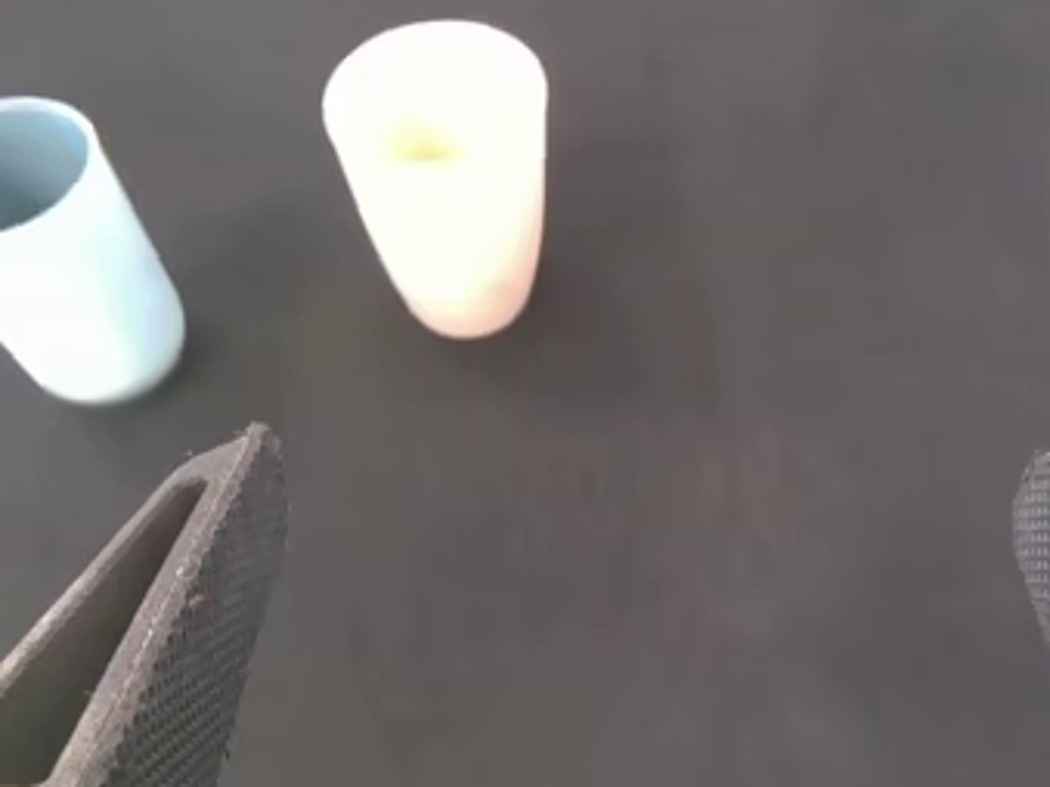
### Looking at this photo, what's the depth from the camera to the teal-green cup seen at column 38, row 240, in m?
0.337

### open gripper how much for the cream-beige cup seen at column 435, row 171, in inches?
2.8

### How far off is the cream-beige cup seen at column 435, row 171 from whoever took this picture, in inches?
13.4

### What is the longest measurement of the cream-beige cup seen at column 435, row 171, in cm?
11.6

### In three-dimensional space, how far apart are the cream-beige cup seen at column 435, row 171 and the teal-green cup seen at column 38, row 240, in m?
0.136

